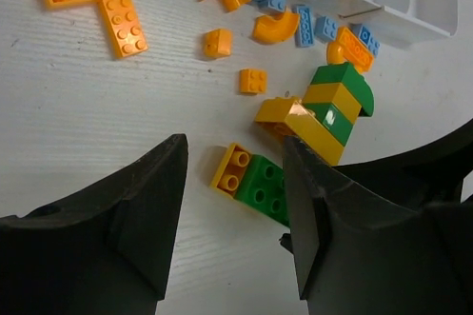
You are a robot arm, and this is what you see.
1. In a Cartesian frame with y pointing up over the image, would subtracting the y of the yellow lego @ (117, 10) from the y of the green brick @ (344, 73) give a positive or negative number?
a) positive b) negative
b)
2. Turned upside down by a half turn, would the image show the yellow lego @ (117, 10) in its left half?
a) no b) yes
a)
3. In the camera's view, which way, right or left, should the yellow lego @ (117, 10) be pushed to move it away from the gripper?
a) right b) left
b)
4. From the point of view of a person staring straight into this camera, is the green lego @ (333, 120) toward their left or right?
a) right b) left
b)
